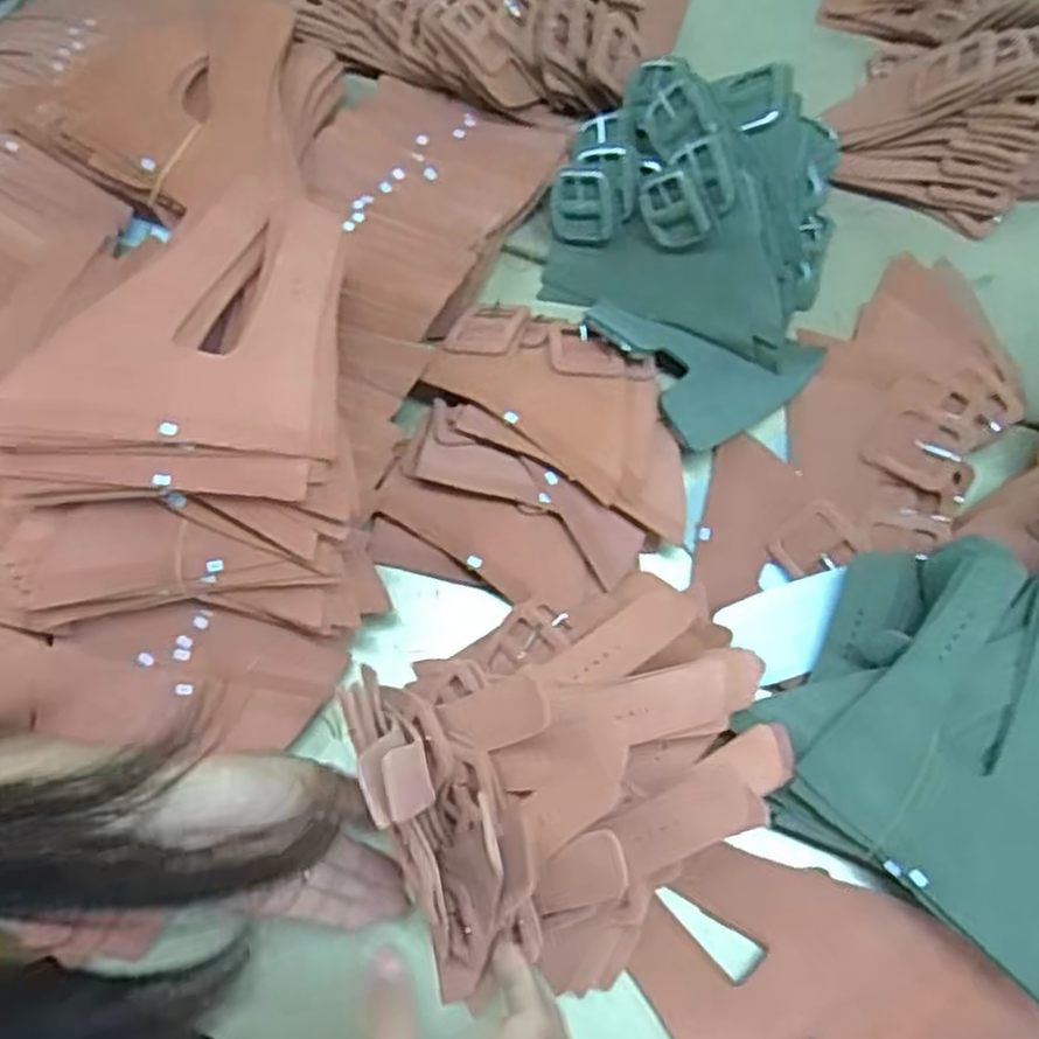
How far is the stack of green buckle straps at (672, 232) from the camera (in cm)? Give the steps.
Opposite edges: (684, 61), (684, 448)
Physical size ≈ 25.0 cm
Size in pixels = 448 - 61 = 387 px
Focal length ≈ 870 px
Distance = focal length * physical size / size in pixels = 870 * 25.0 / 387 = 56.2 cm
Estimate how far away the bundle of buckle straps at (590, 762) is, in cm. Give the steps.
Opposite edges: (373, 822), (762, 668)
Physical size ≈ 22.1 cm
Size in pixels = sqrt((762 - 373)^2 + (822 - 668)^2) = 418 px
Distance = focal length * physical size / size in pixels = 870 * 22.1 / 418 = 46.0 cm
